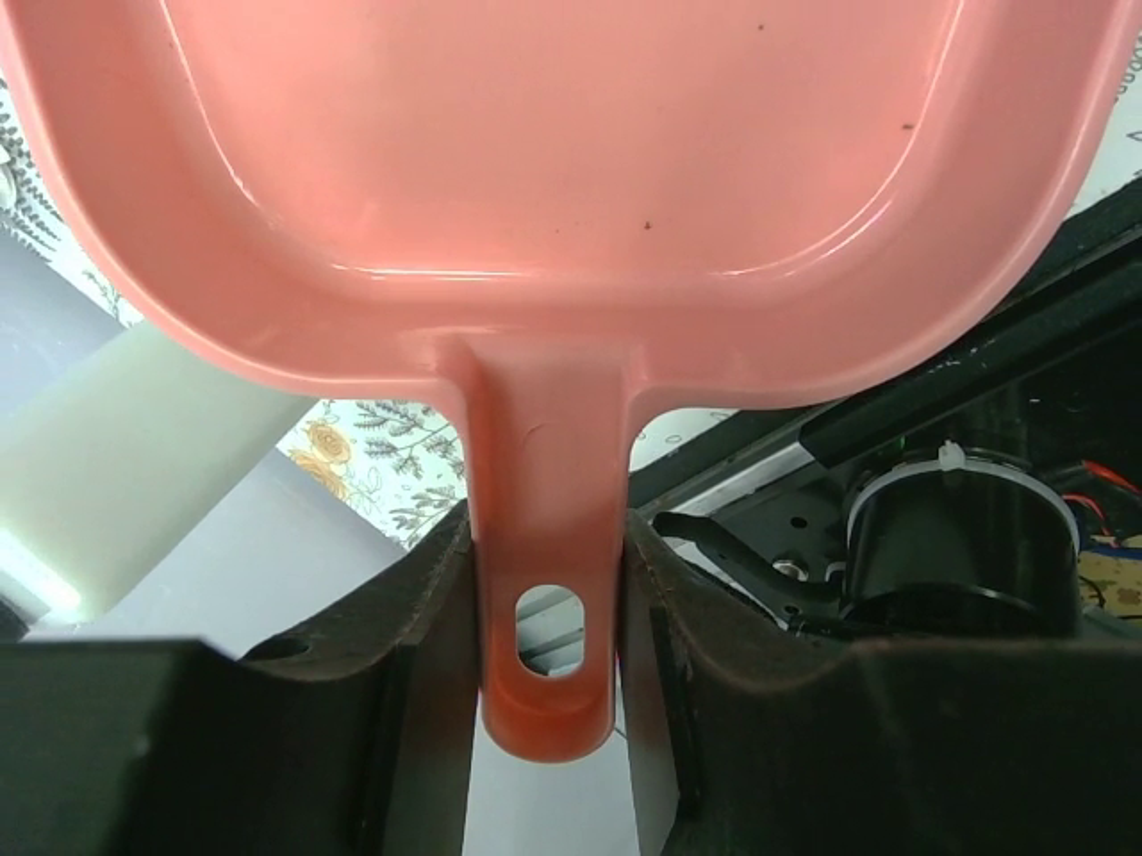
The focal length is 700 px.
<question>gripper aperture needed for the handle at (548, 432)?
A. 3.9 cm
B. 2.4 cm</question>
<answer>B</answer>
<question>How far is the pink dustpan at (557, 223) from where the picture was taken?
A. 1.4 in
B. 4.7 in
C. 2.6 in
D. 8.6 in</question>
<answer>B</answer>
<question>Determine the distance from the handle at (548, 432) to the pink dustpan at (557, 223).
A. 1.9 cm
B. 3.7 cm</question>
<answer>B</answer>
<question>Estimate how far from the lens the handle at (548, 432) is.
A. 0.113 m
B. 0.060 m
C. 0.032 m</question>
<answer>A</answer>
